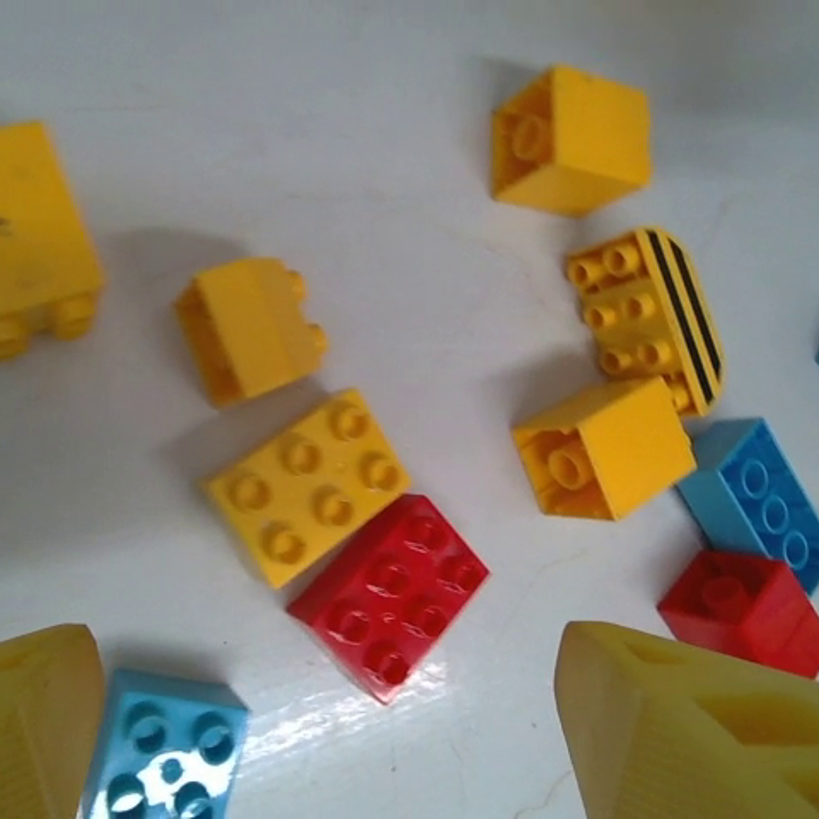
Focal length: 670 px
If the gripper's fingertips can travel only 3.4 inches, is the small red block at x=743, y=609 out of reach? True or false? True
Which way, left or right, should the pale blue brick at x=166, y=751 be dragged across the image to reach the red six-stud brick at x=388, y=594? Right
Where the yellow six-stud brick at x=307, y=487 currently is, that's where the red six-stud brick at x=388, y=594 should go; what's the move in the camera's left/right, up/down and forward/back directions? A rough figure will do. 1 inch to the left, 1 inch up and 0 inches back
